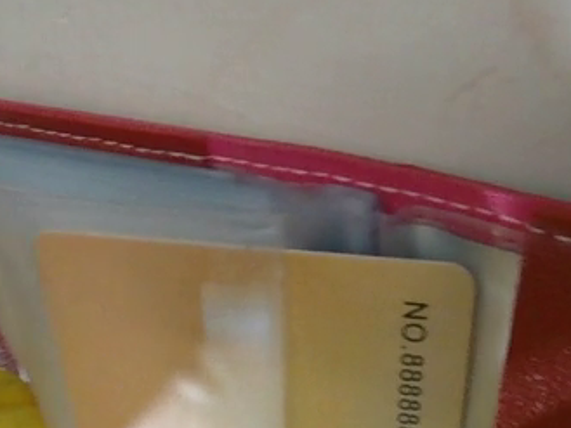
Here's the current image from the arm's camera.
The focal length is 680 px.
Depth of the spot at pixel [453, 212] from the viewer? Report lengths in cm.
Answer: ~7.3cm
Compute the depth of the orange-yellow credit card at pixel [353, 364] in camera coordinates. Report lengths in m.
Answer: ~0.080m
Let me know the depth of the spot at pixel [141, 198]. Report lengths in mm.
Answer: ~89mm
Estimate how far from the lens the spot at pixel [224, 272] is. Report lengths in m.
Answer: ~0.082m
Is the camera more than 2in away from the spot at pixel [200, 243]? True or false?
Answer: true
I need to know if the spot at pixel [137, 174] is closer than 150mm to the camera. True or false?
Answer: true
